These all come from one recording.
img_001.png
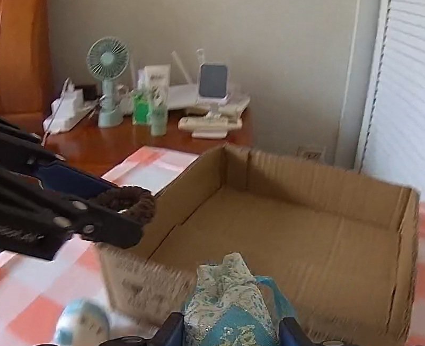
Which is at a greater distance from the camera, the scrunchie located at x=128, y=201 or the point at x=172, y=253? The point at x=172, y=253
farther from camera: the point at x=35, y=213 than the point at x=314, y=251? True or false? False
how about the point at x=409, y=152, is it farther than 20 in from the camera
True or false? True
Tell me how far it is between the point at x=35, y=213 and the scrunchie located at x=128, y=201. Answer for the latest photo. About 3.7 in
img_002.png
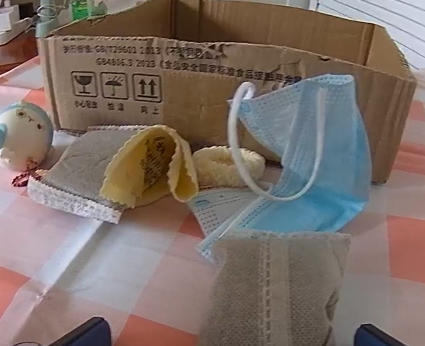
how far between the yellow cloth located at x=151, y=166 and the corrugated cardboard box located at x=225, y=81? About 2.9 in
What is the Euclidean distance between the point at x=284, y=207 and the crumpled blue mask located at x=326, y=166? About 1.3 in
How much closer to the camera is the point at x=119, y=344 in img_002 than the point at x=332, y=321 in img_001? 3.7 in
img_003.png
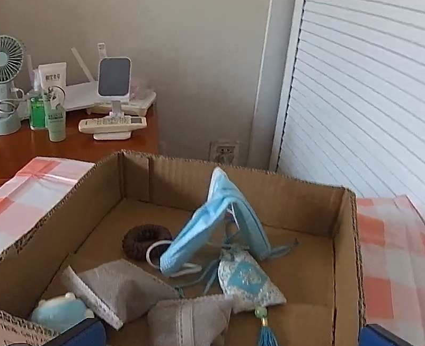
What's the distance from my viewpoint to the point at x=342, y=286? About 12.1 in
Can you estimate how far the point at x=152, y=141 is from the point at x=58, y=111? About 7.7 in
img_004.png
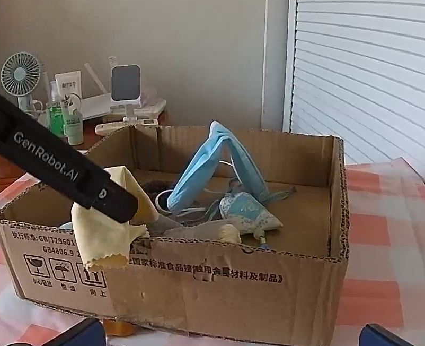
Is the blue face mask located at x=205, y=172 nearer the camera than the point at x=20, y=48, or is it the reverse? The blue face mask located at x=205, y=172
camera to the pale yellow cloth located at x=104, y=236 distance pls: About 8.2 in
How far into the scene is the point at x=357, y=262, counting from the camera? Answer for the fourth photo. About 12.8 in
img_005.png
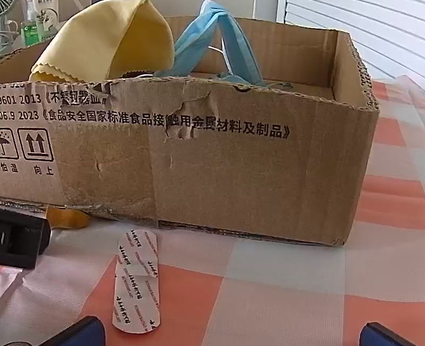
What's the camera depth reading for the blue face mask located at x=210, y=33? About 11.3 in
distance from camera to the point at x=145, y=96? About 6.6 in
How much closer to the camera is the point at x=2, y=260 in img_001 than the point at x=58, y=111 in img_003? 12.2 in
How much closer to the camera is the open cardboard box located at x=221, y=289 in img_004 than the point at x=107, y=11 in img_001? 30.3 in
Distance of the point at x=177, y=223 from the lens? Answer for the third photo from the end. About 16.3 in
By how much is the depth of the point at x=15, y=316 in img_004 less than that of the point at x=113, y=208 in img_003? 5.9 in
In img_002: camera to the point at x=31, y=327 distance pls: About 5.8 in
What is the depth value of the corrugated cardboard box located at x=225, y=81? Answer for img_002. About 9.4 in
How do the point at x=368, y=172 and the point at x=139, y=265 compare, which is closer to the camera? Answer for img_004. The point at x=139, y=265
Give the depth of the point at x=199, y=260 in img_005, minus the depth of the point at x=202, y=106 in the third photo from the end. -34.6 in
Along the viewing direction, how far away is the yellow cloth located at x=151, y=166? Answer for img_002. About 8.0 in
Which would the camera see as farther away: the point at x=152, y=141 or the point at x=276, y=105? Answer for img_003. The point at x=276, y=105
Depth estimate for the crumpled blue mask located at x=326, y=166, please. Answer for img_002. About 7.5 in
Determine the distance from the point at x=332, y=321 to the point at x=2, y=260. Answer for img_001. About 14.6 in
